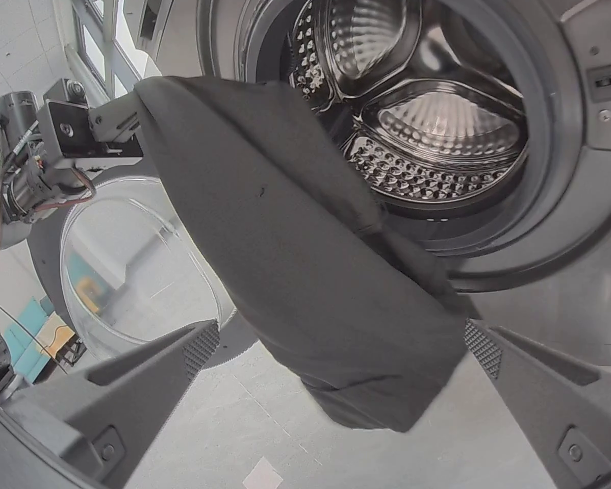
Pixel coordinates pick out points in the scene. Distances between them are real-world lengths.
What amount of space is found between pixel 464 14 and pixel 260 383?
2.833 feet

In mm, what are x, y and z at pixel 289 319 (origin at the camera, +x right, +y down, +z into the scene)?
(-14, 64, 228)

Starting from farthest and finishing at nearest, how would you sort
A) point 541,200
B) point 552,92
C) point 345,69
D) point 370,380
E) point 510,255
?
point 345,69 > point 370,380 > point 510,255 > point 541,200 > point 552,92

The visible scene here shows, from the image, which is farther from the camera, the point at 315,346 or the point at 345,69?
the point at 345,69

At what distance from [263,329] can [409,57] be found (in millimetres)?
469

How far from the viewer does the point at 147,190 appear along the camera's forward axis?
0.337 metres

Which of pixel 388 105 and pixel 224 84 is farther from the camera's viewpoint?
pixel 388 105

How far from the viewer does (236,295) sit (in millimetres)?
221

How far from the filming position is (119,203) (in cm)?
33.5

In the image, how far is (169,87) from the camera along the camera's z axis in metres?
0.159

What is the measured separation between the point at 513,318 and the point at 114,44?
302.5cm

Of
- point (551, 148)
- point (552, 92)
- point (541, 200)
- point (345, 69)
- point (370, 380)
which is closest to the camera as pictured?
point (552, 92)

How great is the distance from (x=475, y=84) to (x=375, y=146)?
0.246 metres

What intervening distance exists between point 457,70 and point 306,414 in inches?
30.39

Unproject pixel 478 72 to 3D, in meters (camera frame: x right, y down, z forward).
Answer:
(0.280, -0.270, 0.313)

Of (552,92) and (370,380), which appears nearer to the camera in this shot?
(552,92)

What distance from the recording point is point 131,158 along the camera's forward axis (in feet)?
0.736

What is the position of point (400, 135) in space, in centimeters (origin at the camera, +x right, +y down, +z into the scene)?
(20.4, -23.1, 51.3)

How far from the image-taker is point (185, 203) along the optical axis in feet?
0.609

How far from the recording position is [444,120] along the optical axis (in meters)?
0.429

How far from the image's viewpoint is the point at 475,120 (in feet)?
1.268

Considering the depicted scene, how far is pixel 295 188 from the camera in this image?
0.178m

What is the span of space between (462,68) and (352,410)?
53.9 centimetres
